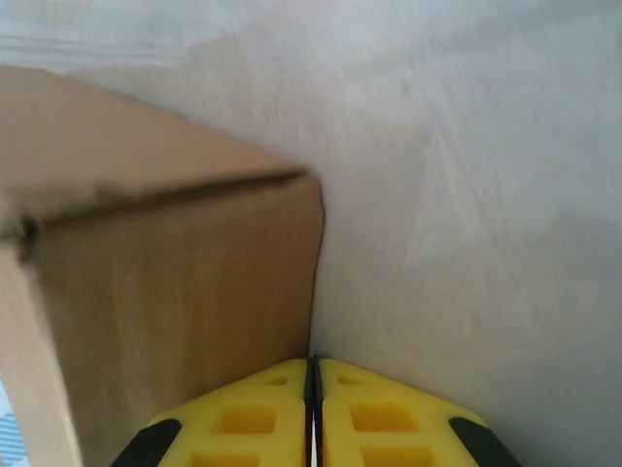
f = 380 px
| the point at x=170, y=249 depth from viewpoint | 0.061 metres |
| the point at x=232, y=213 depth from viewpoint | 0.066 metres |
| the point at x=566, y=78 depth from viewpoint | 0.047 metres |
